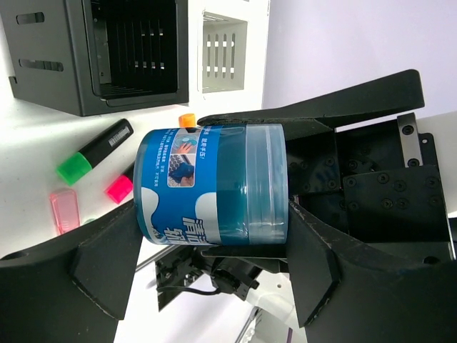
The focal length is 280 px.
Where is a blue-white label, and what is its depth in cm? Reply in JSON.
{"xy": [178, 205], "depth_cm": 12.2}
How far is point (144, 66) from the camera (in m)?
0.271
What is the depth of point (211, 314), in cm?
71.0
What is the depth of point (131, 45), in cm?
27.3
